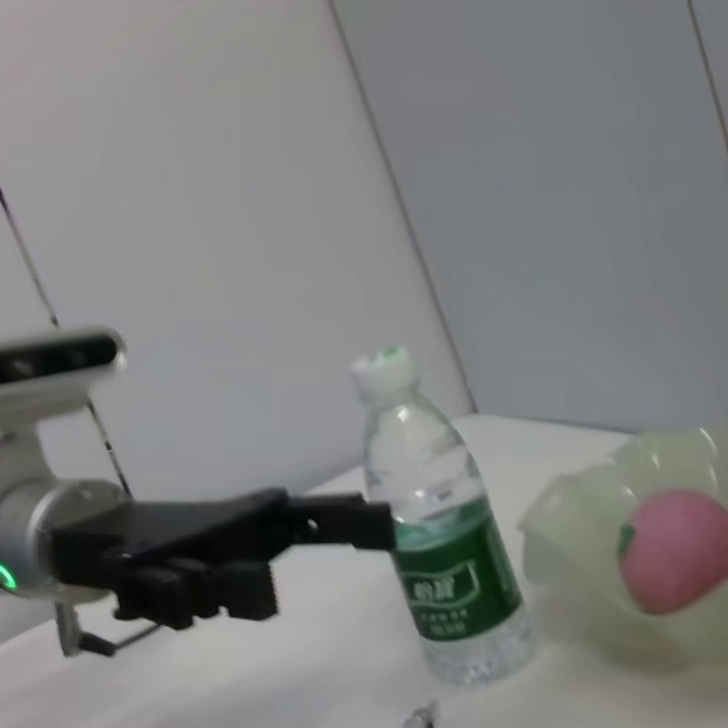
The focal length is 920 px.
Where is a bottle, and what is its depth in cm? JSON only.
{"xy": [452, 564], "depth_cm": 45.9}
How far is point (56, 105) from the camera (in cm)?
83.0
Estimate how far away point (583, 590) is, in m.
0.433
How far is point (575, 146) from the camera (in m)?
0.680
